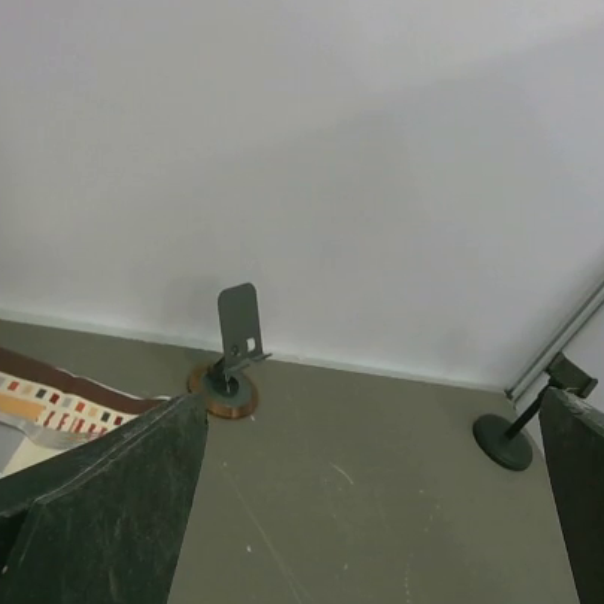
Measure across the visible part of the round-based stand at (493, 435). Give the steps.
True size ≈ 11.0 cm
Endpoints: (474, 422), (529, 460)
Apparent size = √((529 - 474)² + (460 - 422)²) = 67 px
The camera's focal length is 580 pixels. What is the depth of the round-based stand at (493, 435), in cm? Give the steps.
Depth = focal length · true size / apparent size = 580 · 11.0 / 67 = 95.2 cm
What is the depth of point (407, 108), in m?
0.702
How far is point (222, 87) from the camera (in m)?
0.616
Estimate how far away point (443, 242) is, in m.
0.864
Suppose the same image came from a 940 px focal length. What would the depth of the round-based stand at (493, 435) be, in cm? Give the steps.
Depth = focal length · true size / apparent size = 940 · 11.0 / 67 = 154.3 cm
